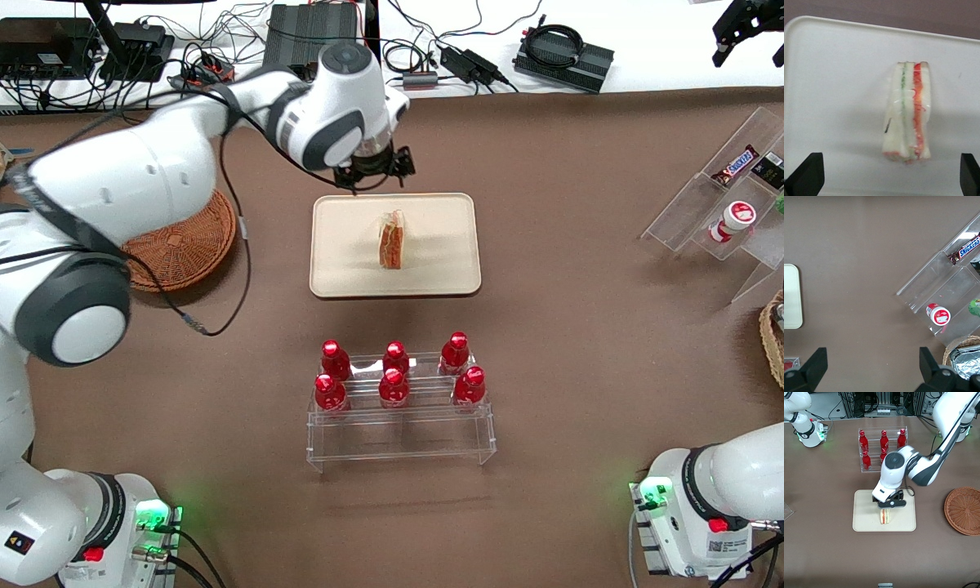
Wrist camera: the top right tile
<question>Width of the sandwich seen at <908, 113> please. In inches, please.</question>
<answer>2.3 in</answer>
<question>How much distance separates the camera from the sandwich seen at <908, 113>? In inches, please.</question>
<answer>11.8 in</answer>
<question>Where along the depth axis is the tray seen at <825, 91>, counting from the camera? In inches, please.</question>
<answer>13.1 in</answer>
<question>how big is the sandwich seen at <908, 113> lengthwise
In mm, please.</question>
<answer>137 mm</answer>
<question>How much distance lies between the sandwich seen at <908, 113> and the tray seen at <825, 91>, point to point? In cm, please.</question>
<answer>12.6 cm</answer>
